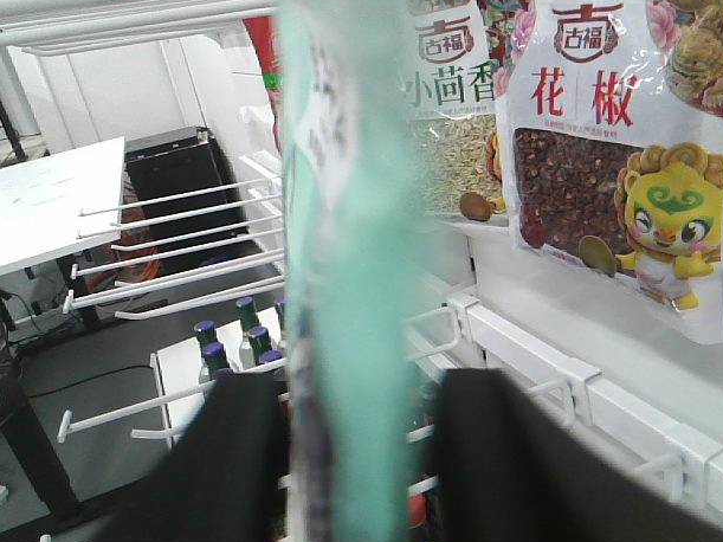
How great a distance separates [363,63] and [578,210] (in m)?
0.214

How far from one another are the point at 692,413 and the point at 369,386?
0.322 m

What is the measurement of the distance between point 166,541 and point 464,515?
38 millimetres

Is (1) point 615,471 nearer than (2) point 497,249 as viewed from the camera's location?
Yes

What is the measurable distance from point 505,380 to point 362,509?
0.111ft

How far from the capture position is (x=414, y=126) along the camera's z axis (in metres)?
0.394

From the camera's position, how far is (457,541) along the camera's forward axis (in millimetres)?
81

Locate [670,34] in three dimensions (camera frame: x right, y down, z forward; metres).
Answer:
(0.120, -0.092, 0.226)

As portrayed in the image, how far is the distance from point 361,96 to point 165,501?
8.9 centimetres

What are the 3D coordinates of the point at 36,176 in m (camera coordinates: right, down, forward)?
(-1.140, -0.331, 2.047)

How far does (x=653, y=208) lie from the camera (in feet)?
0.836

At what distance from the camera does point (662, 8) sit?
0.741 ft

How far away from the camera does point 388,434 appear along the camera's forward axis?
0.095 m

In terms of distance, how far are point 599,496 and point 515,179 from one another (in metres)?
0.284

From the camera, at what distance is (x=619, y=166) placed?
266 mm

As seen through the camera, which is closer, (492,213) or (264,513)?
(264,513)

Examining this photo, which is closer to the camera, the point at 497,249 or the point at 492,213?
the point at 492,213

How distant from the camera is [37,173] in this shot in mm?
2106

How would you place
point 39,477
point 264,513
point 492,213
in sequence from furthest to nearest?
point 39,477
point 492,213
point 264,513

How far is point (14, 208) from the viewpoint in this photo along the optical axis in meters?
1.712

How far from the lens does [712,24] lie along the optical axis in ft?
0.694

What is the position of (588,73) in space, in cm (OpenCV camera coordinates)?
(10.3, -9.0, 26.5)

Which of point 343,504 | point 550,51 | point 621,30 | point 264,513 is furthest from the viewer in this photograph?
point 550,51
